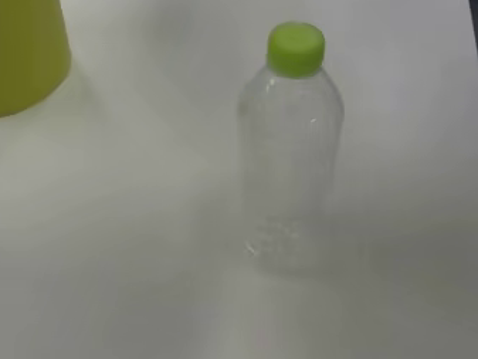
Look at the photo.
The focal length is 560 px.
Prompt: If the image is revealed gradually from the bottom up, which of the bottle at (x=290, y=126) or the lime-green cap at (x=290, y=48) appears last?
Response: the lime-green cap

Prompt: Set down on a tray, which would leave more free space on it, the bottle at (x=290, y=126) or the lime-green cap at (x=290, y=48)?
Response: the lime-green cap

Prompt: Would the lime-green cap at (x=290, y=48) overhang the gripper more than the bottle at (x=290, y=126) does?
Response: no

